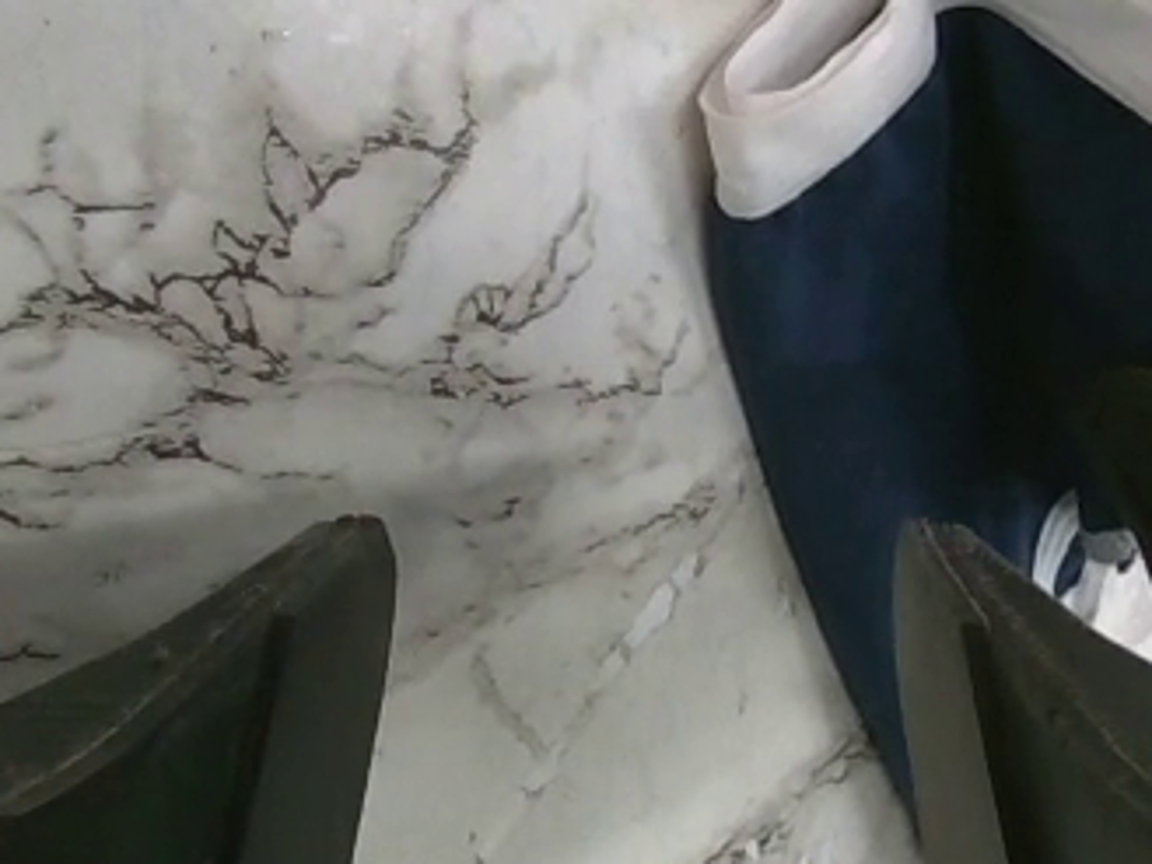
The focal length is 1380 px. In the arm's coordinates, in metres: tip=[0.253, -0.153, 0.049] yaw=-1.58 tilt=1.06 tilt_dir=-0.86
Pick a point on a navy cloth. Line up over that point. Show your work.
Navy cloth: pixel (1013, 243)
Spot straight below the gripper: (398, 483)
Error right in the picture: about 0.126 m
Error up in the picture: about 0.016 m
Picture right, in the arm's axes = (cos(yaw), sin(yaw)) = (cos(-1.58), sin(-1.58)) = (-0.009, -1.000)
Picture up, in the arm's axes = (-sin(yaw), cos(yaw)) = (1.000, -0.009)
Move = error right * picture right + error up * picture up = 0.126 * (-0.009, -1.000) + 0.016 * (1.000, -0.009) = (0.015, -0.126) m
Goal = tip + move = (0.253, -0.153) + (0.015, -0.126) = (0.268, -0.279) m
Distance to move = sqrt(0.015^2 + (-0.126)^2) = 0.127 m
Lined up before the move (within 0.02 m)? 0.127 >= 0.02, so no
